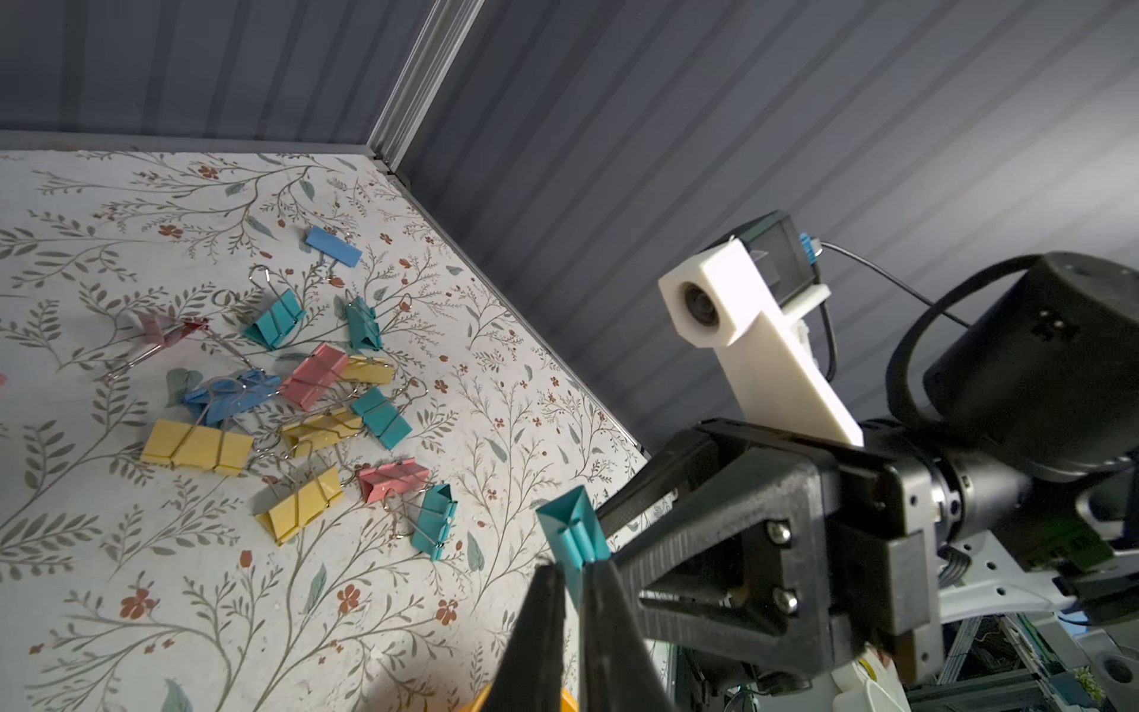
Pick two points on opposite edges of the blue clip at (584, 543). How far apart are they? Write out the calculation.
Physical size ≈ 1.8 cm
Endpoints: (554, 556), (604, 535)
Size in the image = sqrt((604 - 554)^2 + (556 - 535)^2) = 54 px
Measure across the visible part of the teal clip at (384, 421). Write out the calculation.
Physical size ≈ 5.0 cm
Endpoints: (363, 395), (400, 440)
Size in the image = sqrt((400 - 363)^2 + (440 - 395)^2) = 58 px
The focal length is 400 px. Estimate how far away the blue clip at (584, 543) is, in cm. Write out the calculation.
Depth = focal length * physical size / size in the image = 400 * 1.8 / 54 = 13.3 cm
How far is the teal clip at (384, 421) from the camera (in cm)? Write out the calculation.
Depth = focal length * physical size / size in the image = 400 * 5.0 / 58 = 34.5 cm
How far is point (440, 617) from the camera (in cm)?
31.1
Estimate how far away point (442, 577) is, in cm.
32.9
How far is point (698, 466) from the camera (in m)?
0.17
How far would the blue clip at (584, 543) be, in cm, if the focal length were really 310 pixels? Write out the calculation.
Depth = focal length * physical size / size in the image = 310 * 1.8 / 54 = 10.3 cm
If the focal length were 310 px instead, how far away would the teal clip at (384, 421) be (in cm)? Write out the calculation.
Depth = focal length * physical size / size in the image = 310 * 5.0 / 58 = 26.7 cm
